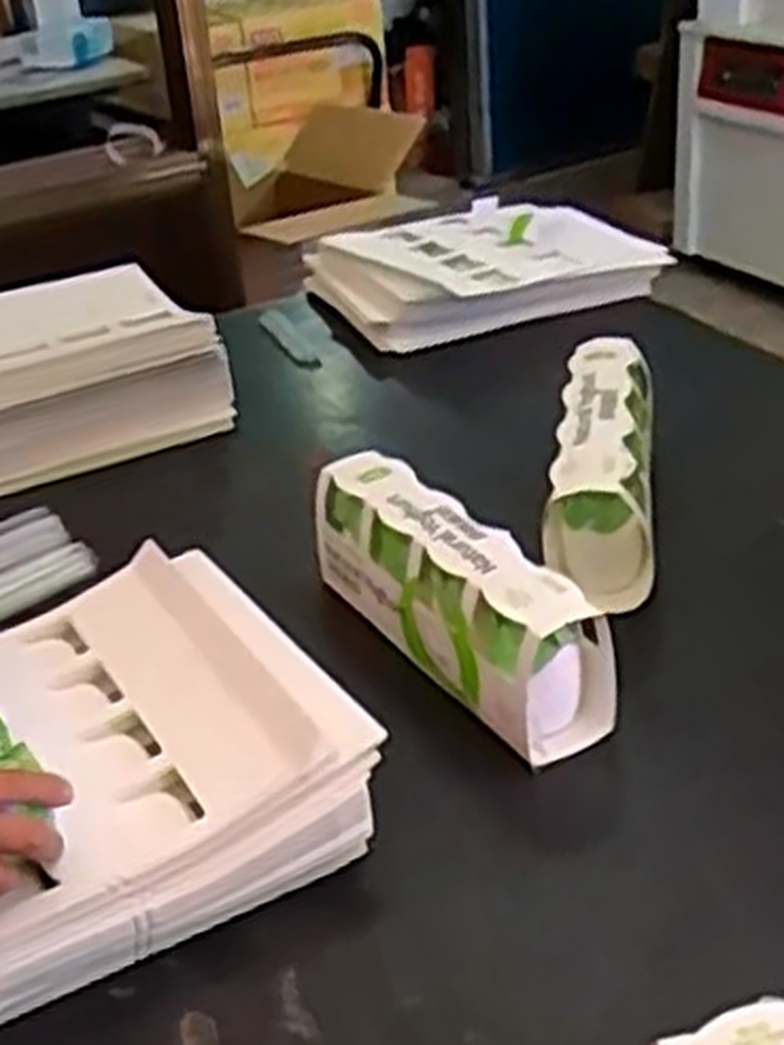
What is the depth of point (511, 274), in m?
1.46
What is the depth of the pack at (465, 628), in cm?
87.7
